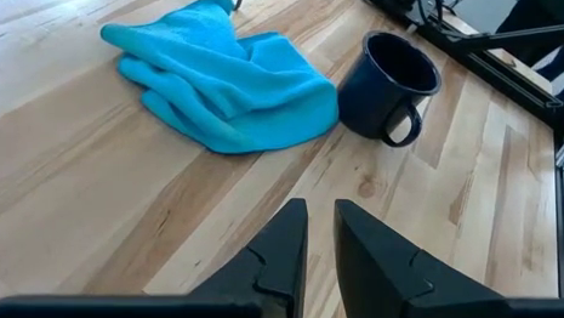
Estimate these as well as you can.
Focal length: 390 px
How far back from the lens is the surface at column 52, row 97? Answer in centimeters. Answer in JSON. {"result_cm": 34.2}
Compare the surface at column 9, row 26 with the surface at column 368, row 299: which one is closer to the camera? Answer in JSON. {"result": "surface at column 368, row 299"}
camera distance: the surface at column 283, row 222 less than the surface at column 239, row 166? Answer in JSON. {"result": true}
Based on this photo, what's the distance between the surface at column 9, row 26 and the surface at column 52, row 97? Answer in centimeters. Answer in JSON. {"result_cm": 9.6}
the depth at the surface at column 197, row 126? Answer in centimeters. Answer in JSON. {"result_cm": 37.0}
Is the surface at column 392, row 94 at less than 60 centimetres from the camera? Answer in JSON. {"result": true}
If you stretched a string from the surface at column 197, row 126 straight to the surface at column 283, row 222, how long would it be? Answer in centimeters. Answer in JSON. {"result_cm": 29.6}
